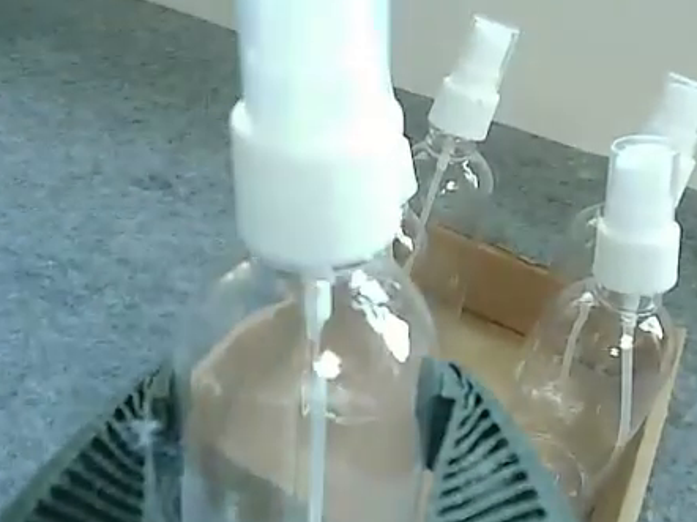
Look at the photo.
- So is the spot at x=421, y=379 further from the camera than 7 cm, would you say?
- Yes.
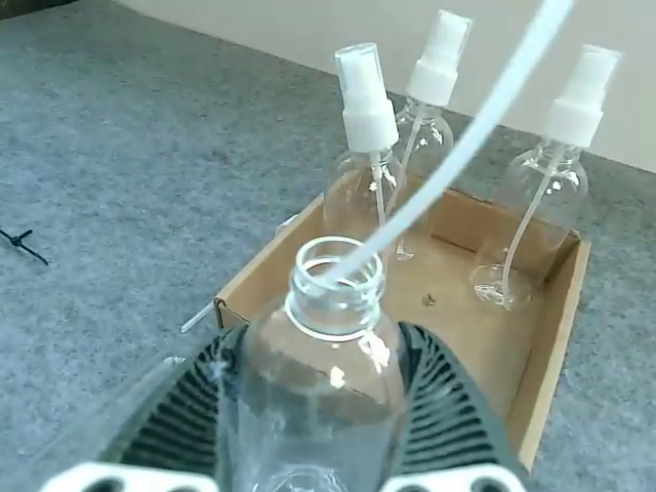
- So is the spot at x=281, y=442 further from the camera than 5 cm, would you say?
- Yes.
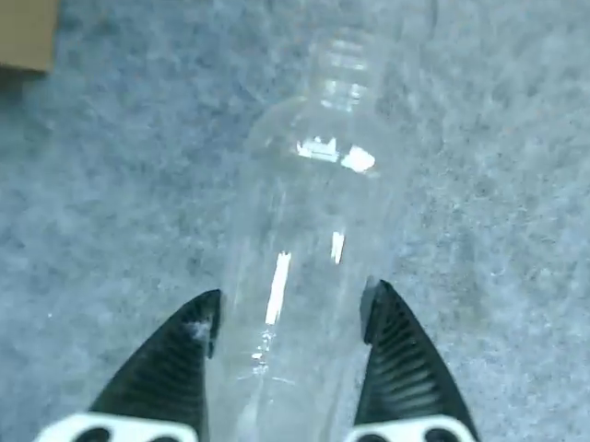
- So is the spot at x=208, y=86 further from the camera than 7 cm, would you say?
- Yes.
